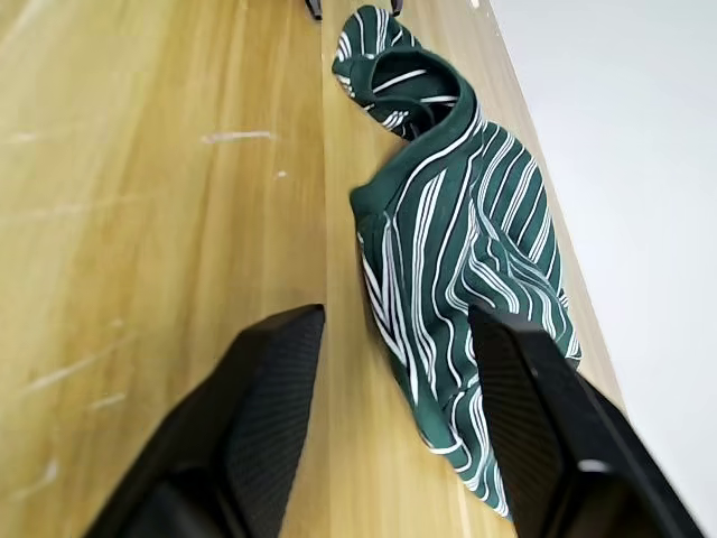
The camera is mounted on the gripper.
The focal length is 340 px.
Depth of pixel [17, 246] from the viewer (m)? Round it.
0.09 meters.

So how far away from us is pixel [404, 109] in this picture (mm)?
233 millimeters.

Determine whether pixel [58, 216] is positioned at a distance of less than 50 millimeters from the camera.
No.

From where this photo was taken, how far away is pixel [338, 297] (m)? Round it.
0.16 meters.

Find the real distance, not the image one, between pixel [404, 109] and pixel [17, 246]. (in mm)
216 millimeters.

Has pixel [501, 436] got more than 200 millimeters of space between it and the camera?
No.

